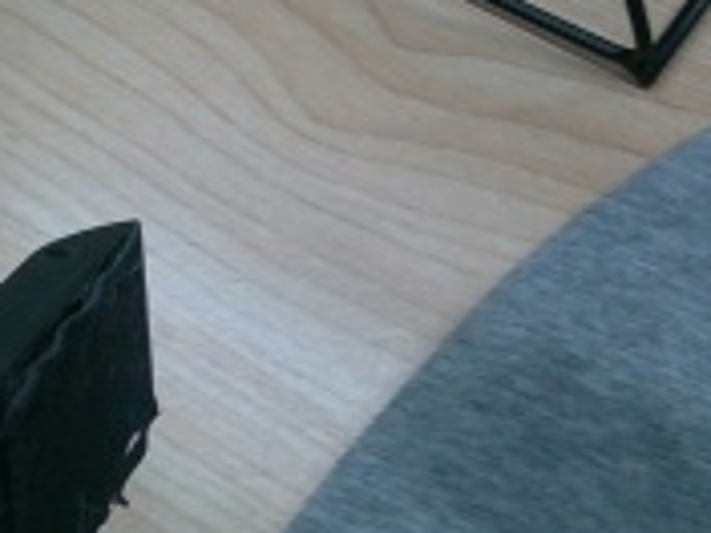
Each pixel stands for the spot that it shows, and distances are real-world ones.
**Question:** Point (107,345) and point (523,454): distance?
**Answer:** 0.075 m

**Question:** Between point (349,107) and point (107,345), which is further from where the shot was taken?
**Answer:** point (349,107)

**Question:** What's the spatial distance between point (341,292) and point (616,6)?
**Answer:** 0.086 m

